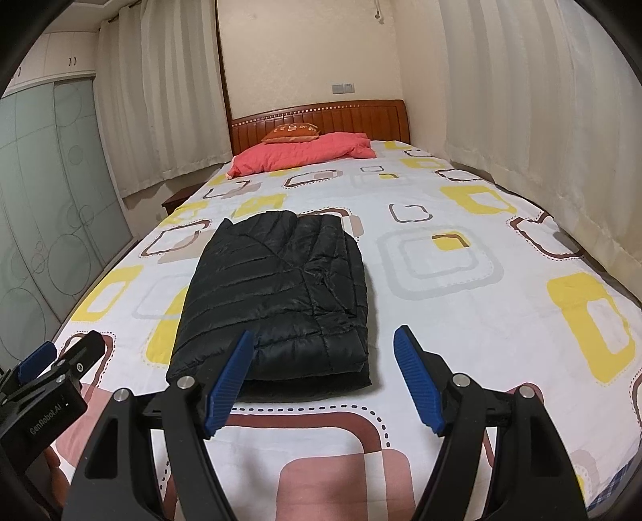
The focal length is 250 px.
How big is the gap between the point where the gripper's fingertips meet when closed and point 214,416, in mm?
75

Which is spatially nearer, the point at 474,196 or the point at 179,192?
the point at 474,196

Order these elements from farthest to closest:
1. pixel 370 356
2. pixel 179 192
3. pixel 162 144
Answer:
1. pixel 179 192
2. pixel 162 144
3. pixel 370 356

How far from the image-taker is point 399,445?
195 millimetres

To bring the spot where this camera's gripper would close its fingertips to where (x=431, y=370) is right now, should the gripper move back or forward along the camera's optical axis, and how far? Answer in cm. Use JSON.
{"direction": "back", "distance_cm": 4.7}

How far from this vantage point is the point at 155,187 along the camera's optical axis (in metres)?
1.751

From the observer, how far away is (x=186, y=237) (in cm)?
67.1

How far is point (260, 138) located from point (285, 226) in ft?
5.162

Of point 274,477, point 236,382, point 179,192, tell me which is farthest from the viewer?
point 179,192

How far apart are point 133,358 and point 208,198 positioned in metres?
0.880

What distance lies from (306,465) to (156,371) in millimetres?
260

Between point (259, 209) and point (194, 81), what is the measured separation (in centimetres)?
151.8

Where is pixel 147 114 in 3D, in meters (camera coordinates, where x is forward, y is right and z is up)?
(1.294, -1.435, 1.260)

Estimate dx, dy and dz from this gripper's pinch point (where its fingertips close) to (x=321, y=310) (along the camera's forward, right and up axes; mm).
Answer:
(123, -5, -5)

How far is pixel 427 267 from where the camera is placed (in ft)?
1.374

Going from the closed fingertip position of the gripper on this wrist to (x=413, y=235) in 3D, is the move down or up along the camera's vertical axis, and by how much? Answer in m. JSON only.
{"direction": "up", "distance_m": 0.112}

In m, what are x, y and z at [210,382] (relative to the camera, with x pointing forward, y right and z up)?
(0.075, -0.041, -0.040)

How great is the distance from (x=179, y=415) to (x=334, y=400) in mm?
225

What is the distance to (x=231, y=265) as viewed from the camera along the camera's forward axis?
1.079 ft

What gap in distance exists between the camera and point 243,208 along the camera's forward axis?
802 millimetres

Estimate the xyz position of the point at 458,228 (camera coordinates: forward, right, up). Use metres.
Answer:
(0.516, 0.314, 0.098)

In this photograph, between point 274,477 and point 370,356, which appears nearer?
point 274,477

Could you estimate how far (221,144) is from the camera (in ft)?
5.022

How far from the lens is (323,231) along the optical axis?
382 millimetres

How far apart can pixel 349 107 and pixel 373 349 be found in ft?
5.797

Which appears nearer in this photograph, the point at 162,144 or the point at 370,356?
the point at 370,356

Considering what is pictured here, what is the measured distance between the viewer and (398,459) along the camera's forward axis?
182 mm
